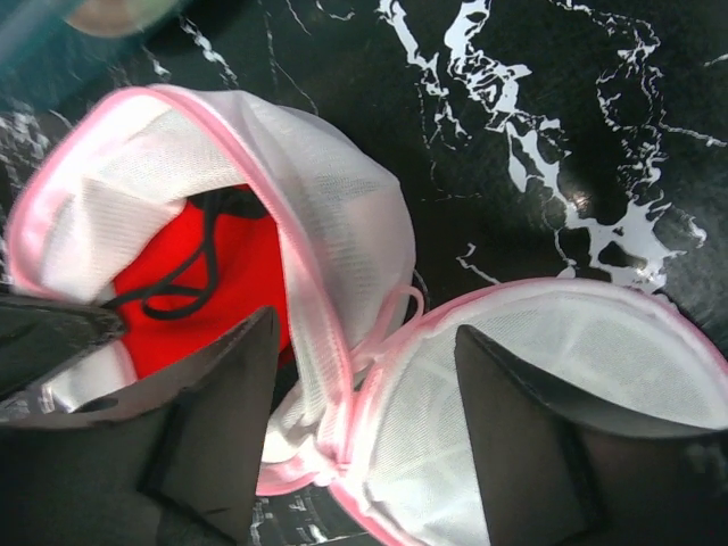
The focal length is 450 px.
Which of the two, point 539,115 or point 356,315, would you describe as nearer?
point 356,315

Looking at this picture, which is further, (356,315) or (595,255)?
(595,255)

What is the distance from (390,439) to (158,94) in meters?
0.15

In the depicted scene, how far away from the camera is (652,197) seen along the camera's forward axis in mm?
173

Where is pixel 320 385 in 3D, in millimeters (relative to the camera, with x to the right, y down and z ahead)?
(-17, 38, 158)

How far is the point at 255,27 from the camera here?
0.792 feet

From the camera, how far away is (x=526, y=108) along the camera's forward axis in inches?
7.40

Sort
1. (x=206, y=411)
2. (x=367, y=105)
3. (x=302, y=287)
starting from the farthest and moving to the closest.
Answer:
(x=367, y=105), (x=302, y=287), (x=206, y=411)

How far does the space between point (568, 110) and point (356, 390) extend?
0.463ft

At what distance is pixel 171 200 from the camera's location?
7.55 inches

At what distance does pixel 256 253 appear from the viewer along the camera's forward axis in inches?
8.15

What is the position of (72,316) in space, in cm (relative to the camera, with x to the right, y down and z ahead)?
(-13.0, 1.7, 19.3)

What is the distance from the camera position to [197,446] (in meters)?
0.08

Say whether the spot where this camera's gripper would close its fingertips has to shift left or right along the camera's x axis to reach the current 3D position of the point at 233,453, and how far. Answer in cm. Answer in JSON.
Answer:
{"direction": "left", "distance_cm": 2.9}

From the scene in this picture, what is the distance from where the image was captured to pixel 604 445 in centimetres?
5.5

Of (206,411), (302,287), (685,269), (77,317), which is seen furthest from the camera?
(77,317)

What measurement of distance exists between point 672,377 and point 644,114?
0.334 ft

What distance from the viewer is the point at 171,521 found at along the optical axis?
0.07 meters

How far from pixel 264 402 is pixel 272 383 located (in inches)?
0.44

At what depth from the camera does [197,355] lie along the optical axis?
112mm

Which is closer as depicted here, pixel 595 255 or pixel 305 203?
pixel 305 203

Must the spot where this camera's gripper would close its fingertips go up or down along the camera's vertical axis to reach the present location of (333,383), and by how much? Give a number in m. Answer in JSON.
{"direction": "down", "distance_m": 0.019}

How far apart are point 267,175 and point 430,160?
92 mm

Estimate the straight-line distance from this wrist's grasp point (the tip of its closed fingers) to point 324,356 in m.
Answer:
0.02

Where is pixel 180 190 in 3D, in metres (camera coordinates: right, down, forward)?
(-0.077, -0.036, 0.182)

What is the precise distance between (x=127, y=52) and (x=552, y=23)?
0.852 ft

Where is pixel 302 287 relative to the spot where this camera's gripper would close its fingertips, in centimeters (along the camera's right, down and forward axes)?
(-2.1, -1.6, 0.1)
